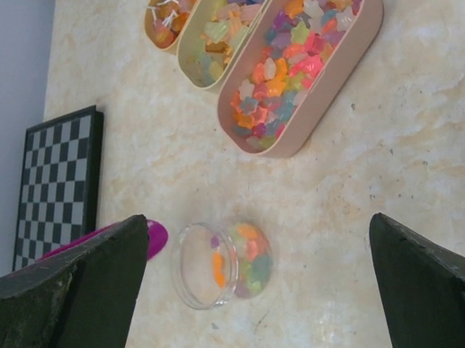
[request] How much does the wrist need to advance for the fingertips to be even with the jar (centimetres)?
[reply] Something like 8.4cm.
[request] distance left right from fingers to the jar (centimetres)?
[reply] Best guess: 3.9cm to the left.
